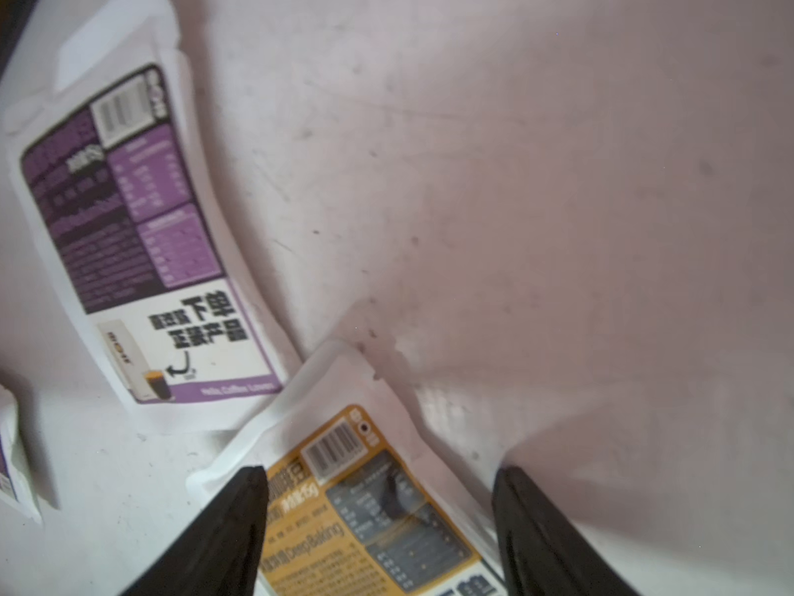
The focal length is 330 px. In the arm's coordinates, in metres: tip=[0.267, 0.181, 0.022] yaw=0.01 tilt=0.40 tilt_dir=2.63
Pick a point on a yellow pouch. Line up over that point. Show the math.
Yellow pouch: at (370, 520)
Spot straight below the gripper: (401, 464)
Gap right in the image ≈ -0.010 m
Gap up in the image ≈ -0.022 m
Image right, in the arm's axes = (cos(yaw), sin(yaw)) = (cos(0.01), sin(0.01)) = (1.000, 0.010)
Image up, in the arm's axes = (-sin(yaw), cos(yaw)) = (-0.010, 1.000)
Move = gap right · image right + gap up · image up = -0.010 · (1.000, 0.010) + (-0.022) · (-0.010, 1.000) = (-0.010, -0.022) m
Goal = tip + move = (0.267, 0.181) + (-0.010, -0.022) = (0.257, 0.159) m
Length of the move = √((-0.010)² + (-0.022)²) = 0.024 m
Already lined up (within 0.02 m)? 0.024 ≥ 0.02, so no
